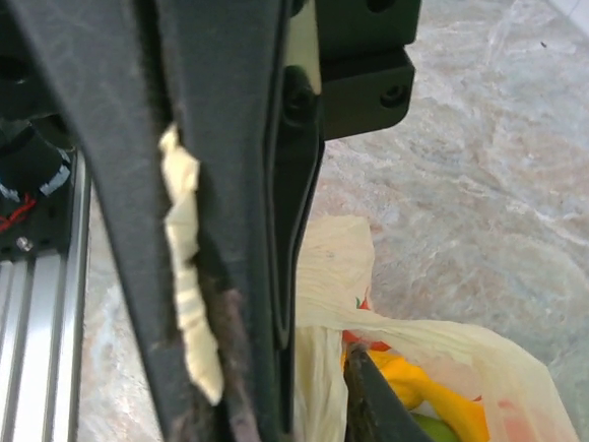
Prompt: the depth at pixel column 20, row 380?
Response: 12.8 inches

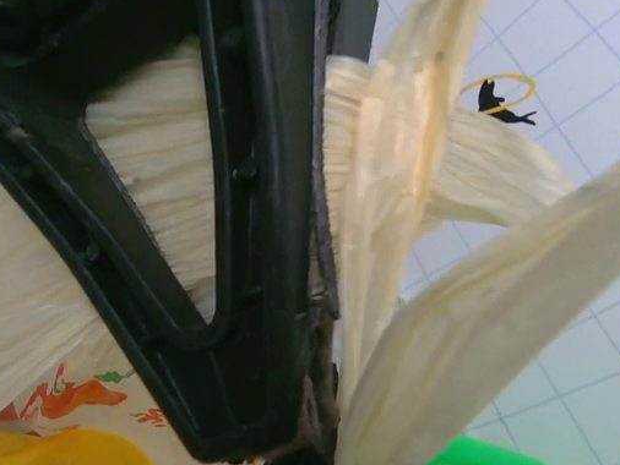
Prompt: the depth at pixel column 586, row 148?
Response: 20.9 inches

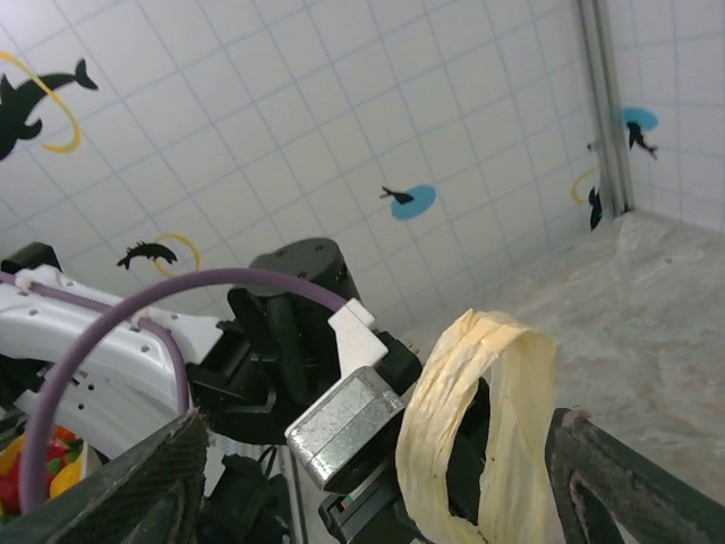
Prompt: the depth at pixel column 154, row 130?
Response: 24.0 inches

